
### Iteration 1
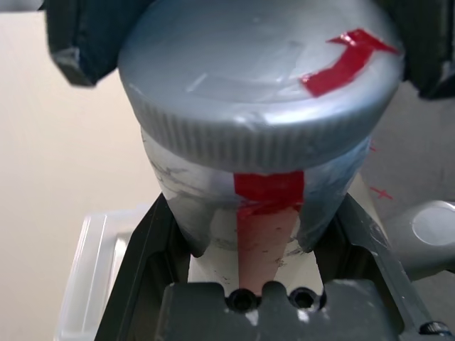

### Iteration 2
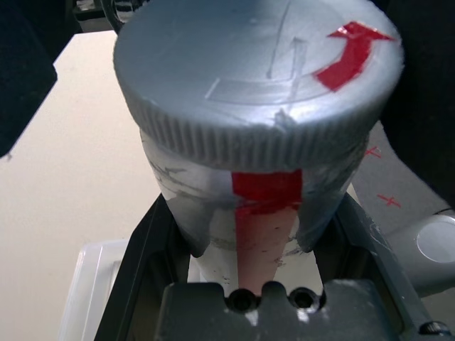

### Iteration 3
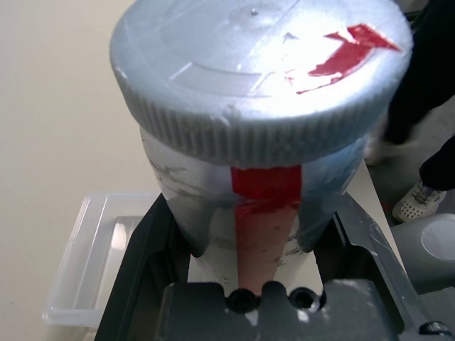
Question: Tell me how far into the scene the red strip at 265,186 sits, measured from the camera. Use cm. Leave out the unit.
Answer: 5.5

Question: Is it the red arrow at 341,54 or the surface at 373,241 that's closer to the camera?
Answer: red arrow at 341,54

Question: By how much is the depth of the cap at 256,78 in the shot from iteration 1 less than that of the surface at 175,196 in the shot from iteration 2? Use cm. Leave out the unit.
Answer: 2.3

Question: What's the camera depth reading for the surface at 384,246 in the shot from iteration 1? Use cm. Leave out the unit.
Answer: 7.6

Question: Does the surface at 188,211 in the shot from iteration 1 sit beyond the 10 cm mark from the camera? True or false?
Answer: false

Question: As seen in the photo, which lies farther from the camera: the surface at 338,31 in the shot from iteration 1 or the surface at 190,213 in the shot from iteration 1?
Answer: surface at 190,213 in the shot from iteration 1

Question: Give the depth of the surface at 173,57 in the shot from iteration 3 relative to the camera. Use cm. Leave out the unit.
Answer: 5.0

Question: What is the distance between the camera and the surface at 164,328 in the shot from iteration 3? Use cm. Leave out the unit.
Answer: 5.7

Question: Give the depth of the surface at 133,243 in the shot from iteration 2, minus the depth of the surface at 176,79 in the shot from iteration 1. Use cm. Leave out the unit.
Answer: 3.5

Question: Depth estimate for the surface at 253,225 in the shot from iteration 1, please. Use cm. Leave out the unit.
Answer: 6.6

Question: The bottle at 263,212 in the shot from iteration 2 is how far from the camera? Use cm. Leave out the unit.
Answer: 6.2

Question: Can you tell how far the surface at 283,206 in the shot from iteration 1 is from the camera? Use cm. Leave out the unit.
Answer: 6.1

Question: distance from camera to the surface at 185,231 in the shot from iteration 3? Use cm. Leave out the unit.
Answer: 8.5

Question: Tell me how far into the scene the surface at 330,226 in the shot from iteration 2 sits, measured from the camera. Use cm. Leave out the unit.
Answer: 8.8

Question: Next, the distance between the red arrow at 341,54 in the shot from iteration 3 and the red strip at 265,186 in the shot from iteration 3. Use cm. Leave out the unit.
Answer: 2.7

